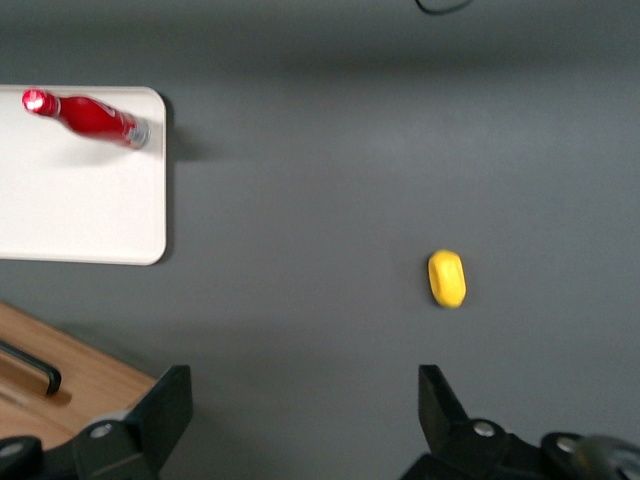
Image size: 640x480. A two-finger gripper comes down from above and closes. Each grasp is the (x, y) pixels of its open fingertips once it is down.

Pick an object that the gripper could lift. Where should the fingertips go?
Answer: [[422, 281], [466, 273]]

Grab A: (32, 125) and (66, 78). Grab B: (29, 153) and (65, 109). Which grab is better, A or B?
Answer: A

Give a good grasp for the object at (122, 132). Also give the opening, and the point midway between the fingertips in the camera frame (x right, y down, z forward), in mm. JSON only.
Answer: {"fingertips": [[59, 132], [71, 90]], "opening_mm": 49, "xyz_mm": [-293, -146, 432]}

